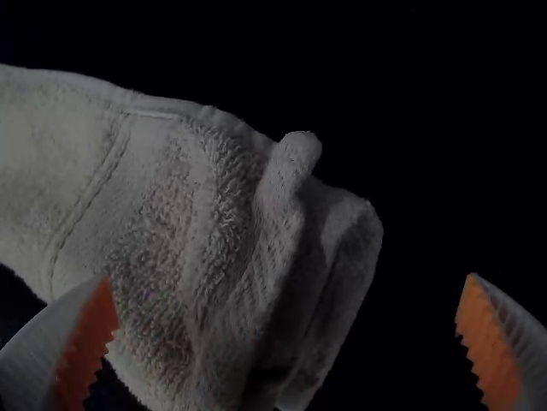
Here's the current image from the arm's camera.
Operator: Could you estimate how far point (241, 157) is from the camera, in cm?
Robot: Roughly 13.4 cm
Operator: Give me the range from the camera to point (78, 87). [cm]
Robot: Roughly 17.0 cm
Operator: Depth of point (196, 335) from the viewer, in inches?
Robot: Roughly 5.1 in
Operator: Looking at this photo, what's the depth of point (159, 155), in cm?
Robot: Roughly 14.9 cm
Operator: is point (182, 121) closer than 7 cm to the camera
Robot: No
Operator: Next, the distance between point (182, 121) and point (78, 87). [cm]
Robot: Roughly 6.1 cm
